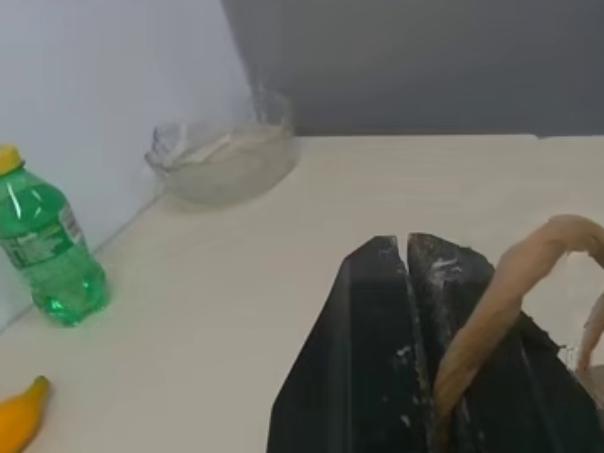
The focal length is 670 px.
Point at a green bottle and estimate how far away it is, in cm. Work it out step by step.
Location: (36, 228)
Edge pixels: (6, 252), (72, 214)
Size in pixels = sqrt((72 - 6)**2 + (252 - 214)**2) = 76 px
True size ~ 6.0 cm
Distance from the camera = focal length * true size / size in pixels = 670 * 6.0 / 76 = 52.9 cm
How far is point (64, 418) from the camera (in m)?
0.480
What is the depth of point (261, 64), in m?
0.871
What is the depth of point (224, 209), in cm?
70.7
